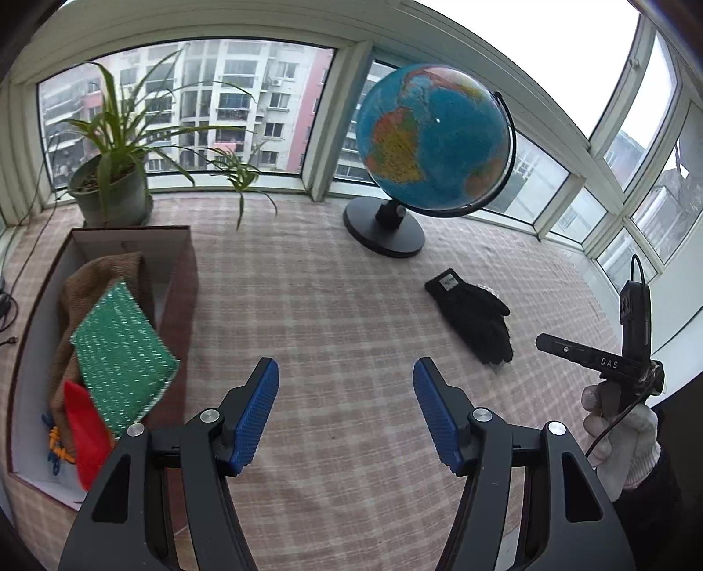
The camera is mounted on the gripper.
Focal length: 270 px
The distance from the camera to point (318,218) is 19.8 in.
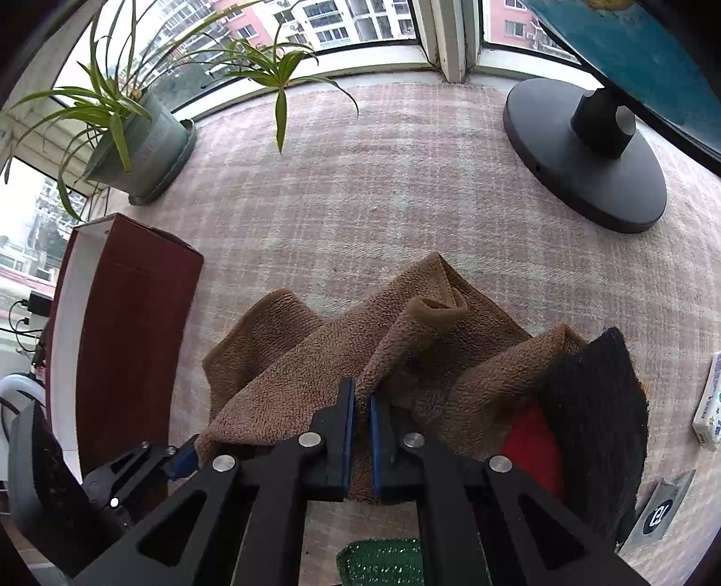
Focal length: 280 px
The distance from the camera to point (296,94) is 9.6 in.
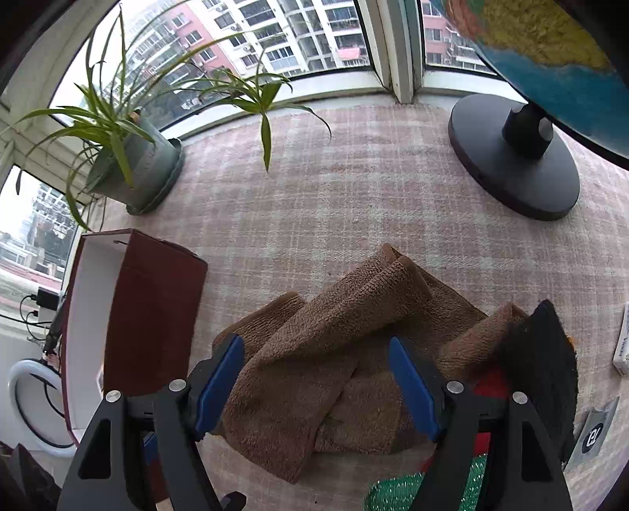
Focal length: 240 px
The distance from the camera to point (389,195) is 8.0 in.
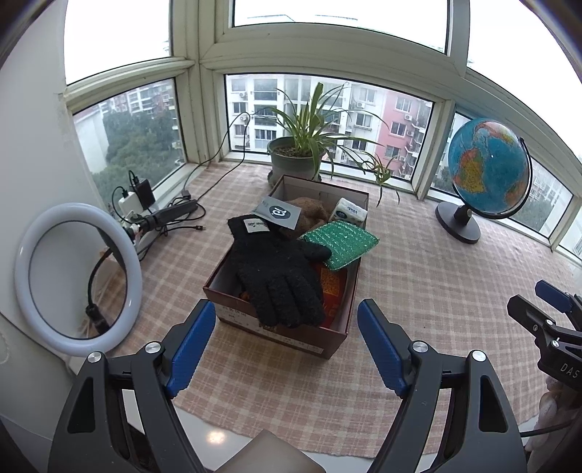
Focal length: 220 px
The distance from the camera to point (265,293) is 9.9 in.
